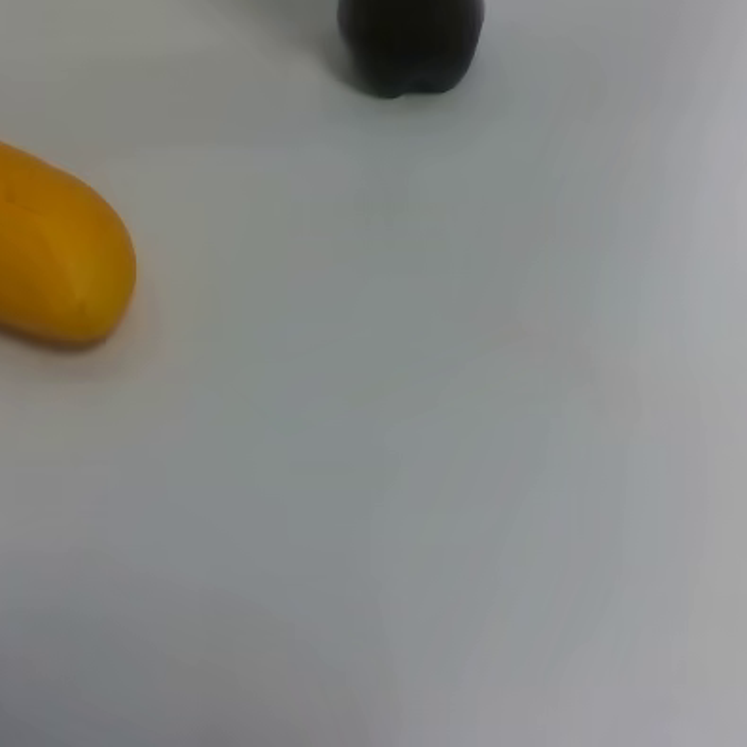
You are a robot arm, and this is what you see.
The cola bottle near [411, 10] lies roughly 38 cm from the fingertips.
